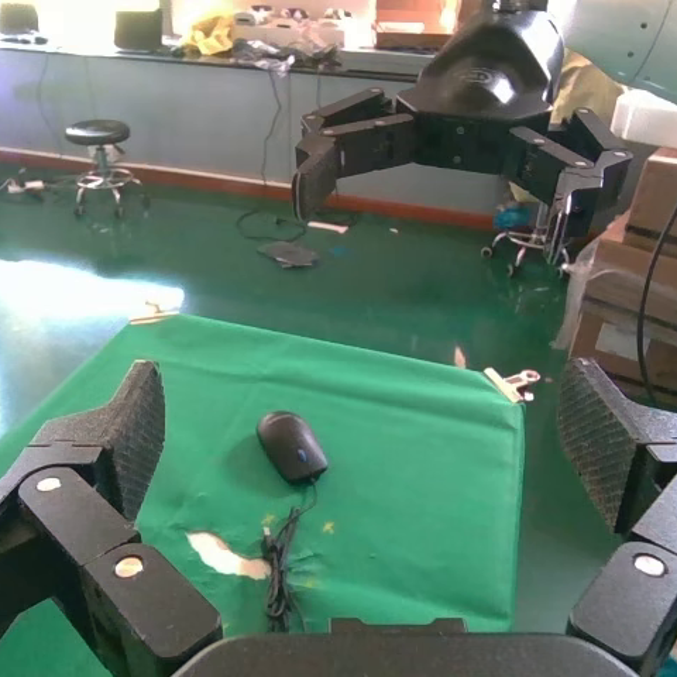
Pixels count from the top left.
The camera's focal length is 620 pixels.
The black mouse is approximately 6 cm in width.
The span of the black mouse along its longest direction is 9 cm.
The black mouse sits 68 cm from the camera.
